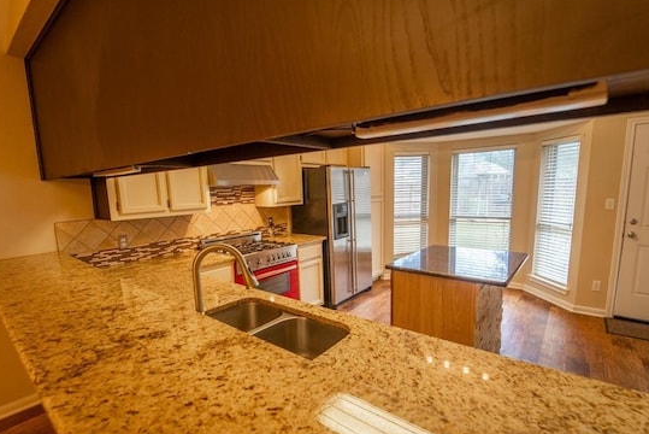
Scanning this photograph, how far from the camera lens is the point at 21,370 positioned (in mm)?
2265

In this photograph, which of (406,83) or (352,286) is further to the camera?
(352,286)

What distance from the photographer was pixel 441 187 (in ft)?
16.1

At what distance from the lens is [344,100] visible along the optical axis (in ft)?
1.71

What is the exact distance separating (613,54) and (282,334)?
1402 mm

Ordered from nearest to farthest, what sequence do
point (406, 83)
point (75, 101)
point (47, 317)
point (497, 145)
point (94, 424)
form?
1. point (406, 83)
2. point (94, 424)
3. point (47, 317)
4. point (75, 101)
5. point (497, 145)

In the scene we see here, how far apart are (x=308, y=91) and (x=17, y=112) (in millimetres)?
2747

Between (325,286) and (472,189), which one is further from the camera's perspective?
(472,189)

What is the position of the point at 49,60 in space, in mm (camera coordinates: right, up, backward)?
(-1439, 815, -1694)

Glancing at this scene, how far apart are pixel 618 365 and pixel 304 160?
139 inches

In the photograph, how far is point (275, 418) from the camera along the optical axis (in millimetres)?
598

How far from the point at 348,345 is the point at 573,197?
3842 mm

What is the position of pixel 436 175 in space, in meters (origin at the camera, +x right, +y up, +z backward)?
(1.80, 0.65, -4.91)

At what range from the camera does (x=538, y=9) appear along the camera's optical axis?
35 centimetres

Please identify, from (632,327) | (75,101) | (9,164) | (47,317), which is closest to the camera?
(47,317)

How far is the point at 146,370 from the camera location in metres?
0.80

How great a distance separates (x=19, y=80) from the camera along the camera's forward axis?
2.24m

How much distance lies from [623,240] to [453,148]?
7.70ft

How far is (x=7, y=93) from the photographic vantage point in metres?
2.20

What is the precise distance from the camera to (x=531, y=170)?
4158mm

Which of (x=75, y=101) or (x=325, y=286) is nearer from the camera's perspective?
(x=75, y=101)

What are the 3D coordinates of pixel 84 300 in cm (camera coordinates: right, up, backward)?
(-103, -37, -135)

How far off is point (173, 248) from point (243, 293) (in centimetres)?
171
